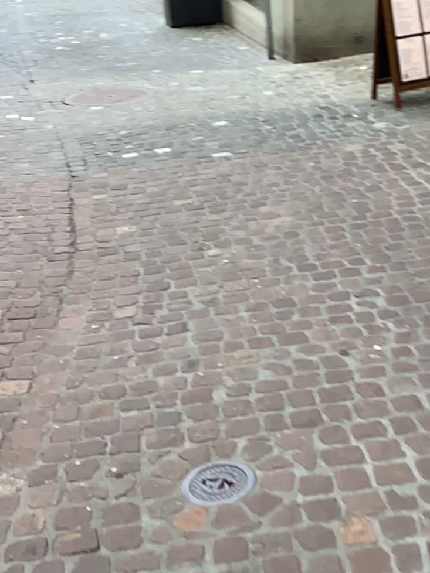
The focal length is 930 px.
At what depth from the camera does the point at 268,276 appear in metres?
3.85

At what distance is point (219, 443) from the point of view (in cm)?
276

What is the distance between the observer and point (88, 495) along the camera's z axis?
8.45 ft

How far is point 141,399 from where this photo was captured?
303 cm

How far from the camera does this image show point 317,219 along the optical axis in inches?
175

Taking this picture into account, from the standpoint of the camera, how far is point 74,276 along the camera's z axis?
4040 mm

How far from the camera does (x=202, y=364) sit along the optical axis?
321cm

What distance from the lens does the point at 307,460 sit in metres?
2.63

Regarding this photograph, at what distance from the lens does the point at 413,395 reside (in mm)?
2880
